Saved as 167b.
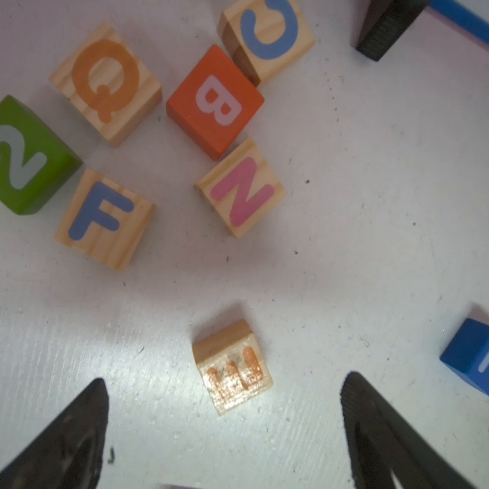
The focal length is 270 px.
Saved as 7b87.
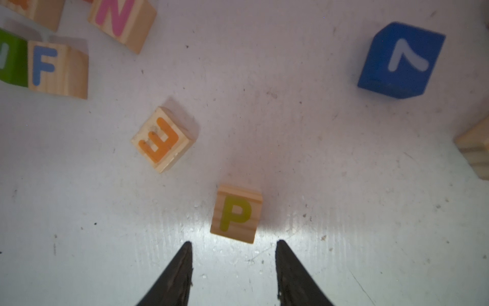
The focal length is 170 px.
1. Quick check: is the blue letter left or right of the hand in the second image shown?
left
